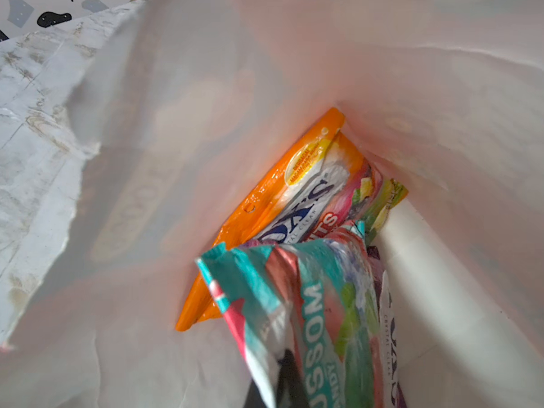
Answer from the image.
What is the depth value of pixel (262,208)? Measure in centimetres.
16.3 centimeters
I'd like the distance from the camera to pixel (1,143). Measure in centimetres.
33.8 centimeters
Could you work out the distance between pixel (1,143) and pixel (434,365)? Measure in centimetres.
48.4 centimeters
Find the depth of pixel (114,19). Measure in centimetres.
45.2 centimeters
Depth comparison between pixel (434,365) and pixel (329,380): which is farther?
pixel (434,365)
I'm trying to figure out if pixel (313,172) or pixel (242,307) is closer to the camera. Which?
pixel (242,307)
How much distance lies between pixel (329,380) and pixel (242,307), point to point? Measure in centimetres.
4.4 centimeters
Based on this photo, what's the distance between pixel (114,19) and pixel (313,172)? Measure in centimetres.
46.1 centimeters
